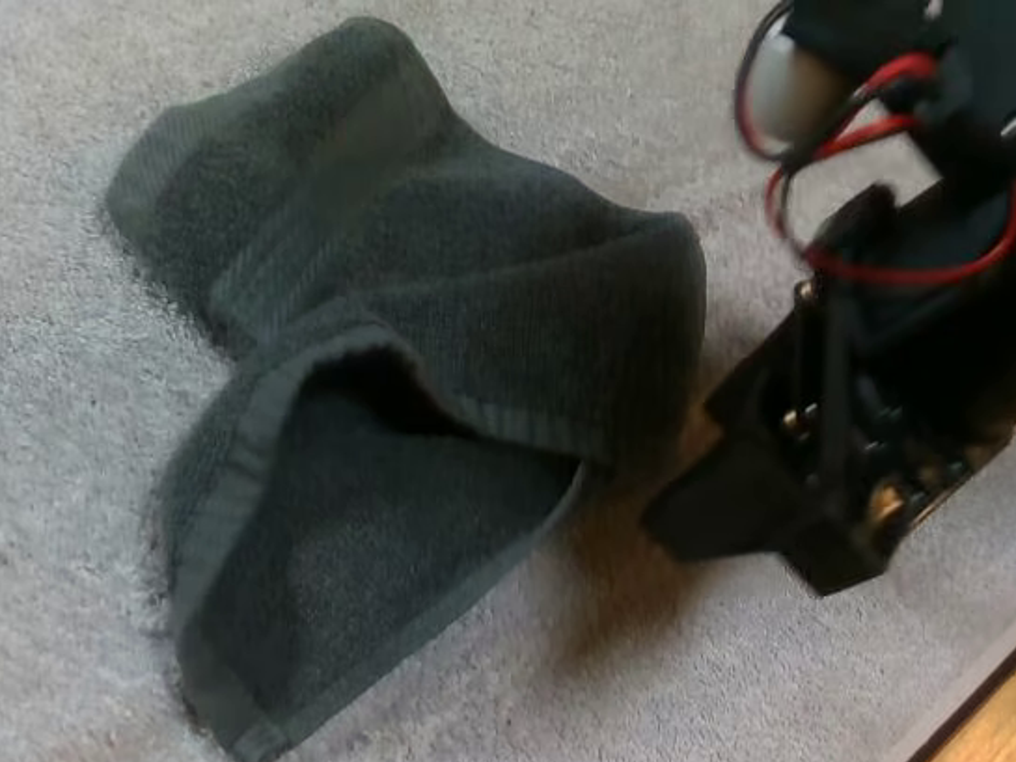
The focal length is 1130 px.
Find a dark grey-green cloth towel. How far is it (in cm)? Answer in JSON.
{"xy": [461, 336], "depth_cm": 35.9}
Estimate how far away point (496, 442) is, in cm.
36.1
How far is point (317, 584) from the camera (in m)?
0.324
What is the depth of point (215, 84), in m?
0.383
